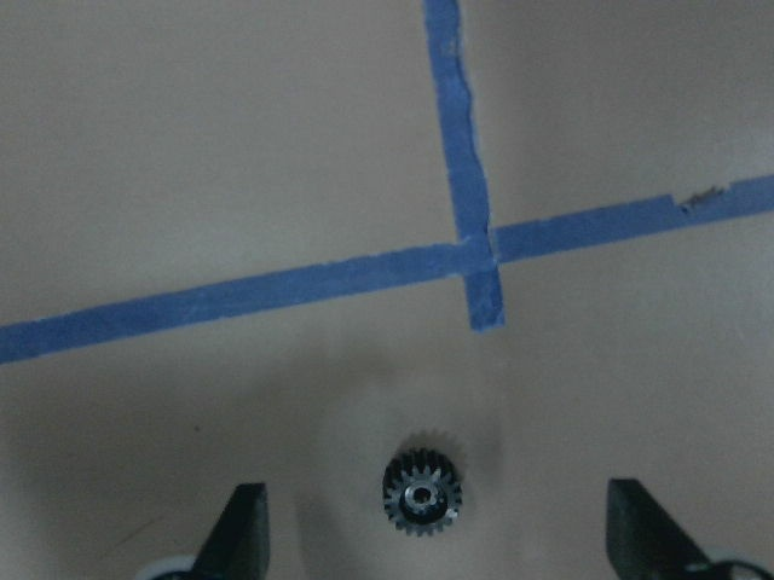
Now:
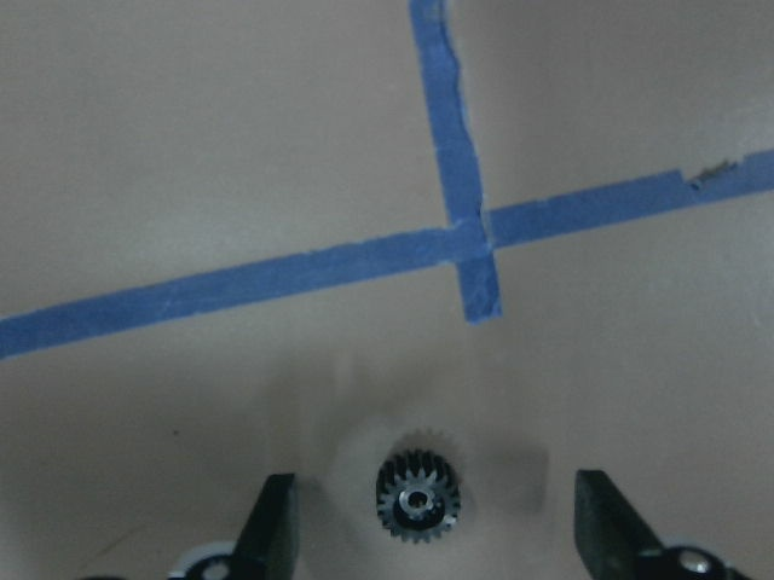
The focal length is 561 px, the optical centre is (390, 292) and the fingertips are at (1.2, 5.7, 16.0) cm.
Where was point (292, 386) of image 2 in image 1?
[306, 386]
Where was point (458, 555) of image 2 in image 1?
[459, 548]
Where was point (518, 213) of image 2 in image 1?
[521, 231]
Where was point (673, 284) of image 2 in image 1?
[663, 299]
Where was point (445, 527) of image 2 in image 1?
[447, 521]
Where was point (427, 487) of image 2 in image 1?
[431, 483]
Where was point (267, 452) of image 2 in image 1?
[282, 448]
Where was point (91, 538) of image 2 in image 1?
[111, 528]
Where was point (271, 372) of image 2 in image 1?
[288, 374]
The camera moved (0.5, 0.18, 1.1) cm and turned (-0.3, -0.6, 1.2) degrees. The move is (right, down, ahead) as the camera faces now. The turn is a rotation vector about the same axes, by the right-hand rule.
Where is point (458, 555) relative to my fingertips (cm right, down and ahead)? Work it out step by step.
Same point in image 1: (459, 548)
Lens distortion: small
Without the rotation = (459, 548) rotated by (0.3, 0.6, -1.2) degrees = (470, 543)
Disparity in x = 470 - 458 = 12 px
Pixels from centre = 470 - 390 = 80 px
Depth = (focal length * move right - pixels from centre * move ahead) / disparity = (561 * 0.5 - 80 * 1.1) / 12 = (280.5 - 88) / 12 = 192.5 / 12 = 16.0 cm
Right of the camera = (x - centre x) * depth / focal length = (458 - 390) * 16.0 / 561 = 1.9 cm
Down from the camera = (y - centre y) * depth / focal length = (555 - 292) * 16.0 / 561 = 7.5 cm
From the fingertips = (right, down, depth) - fingertips = (1.9, 7.5, 16.0) - (1.2, 5.7, 16.0) = (0.7, 1.8, 0.0) cm
Would the fingertips close on that exact spot? maybe
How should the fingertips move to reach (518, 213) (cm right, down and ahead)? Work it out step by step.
Same point in image 1: (521, 231)
Lens distortion: small
Without the rotation = (521, 231) rotated by (0.3, 0.6, -1.2) degrees = (526, 225)
Disparity in y = 225 - 213 = 12 px
Pixels from centre = 225 - 292 = -67 px
Depth = (focal length * move down - pixels from centre * move ahead) / disparity = (561 * 0.18 - (-67) * 1.1) / 12 = (100.98 - (-73.7)) / 12 = 174.68 / 12 = 14.6 cm
Right of the camera = (x - centre x) * depth / focal length = (518 - 390) * 14.6 / 561 = 3.3 cm
Down from the camera = (y - centre y) * depth / focal length = (213 - 292) * 14.6 / 561 = -2.1 cm
From the fingertips = (right, down, depth) - fingertips = (3.3, -2.1, 14.6) - (1.2, 5.7, 16.0) = (2.1, -7.8, -1.4) cm
Would the fingertips close on that exact spot? no
